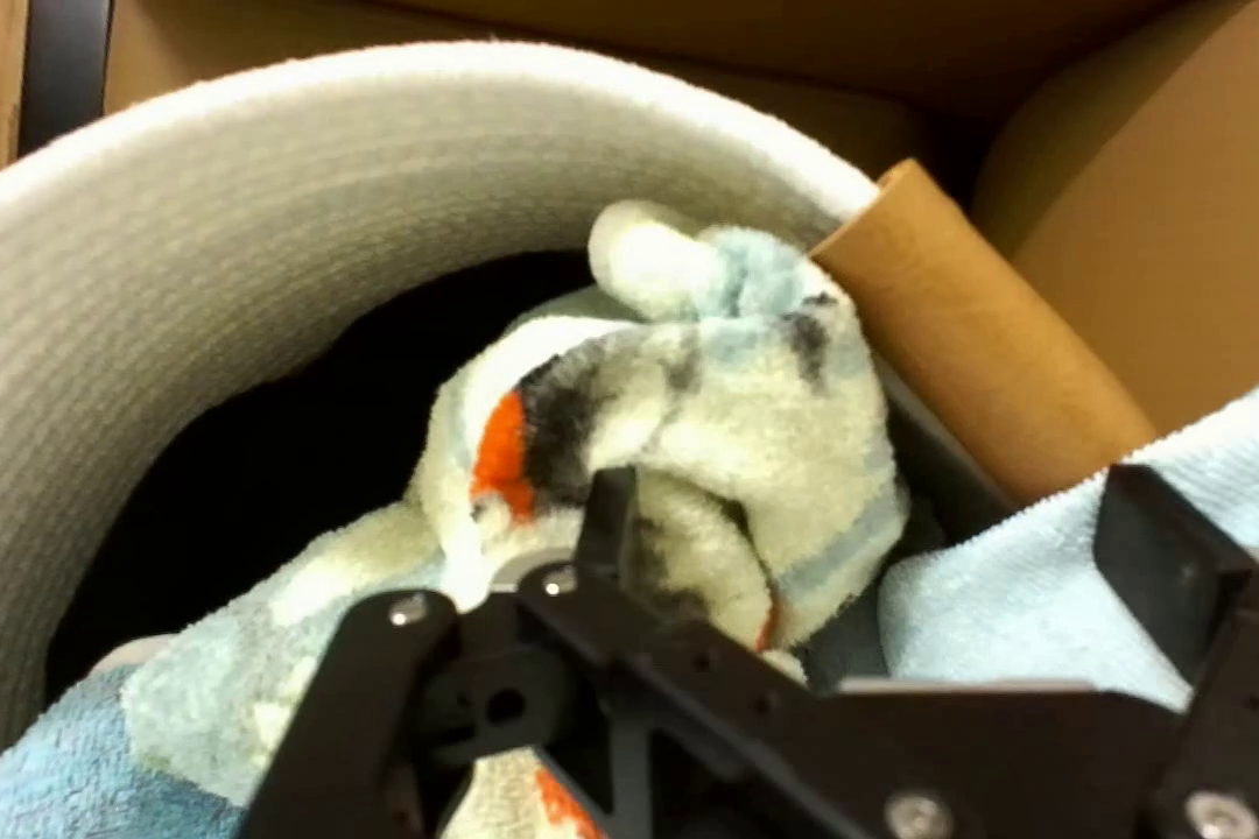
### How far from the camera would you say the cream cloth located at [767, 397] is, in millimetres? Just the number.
153

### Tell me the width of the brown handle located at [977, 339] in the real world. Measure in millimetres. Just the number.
29

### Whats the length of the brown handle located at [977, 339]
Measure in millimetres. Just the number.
63

